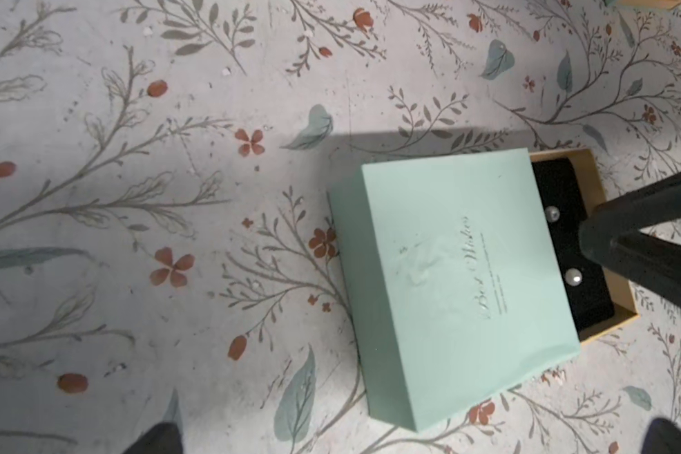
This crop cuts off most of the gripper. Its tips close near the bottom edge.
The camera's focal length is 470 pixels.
Query: How much distance separates the camera from the mint-green cardboard jewelry box at (447, 258)?
Options: 0.12 m | 0.18 m | 0.29 m | 0.07 m
Result: 0.18 m
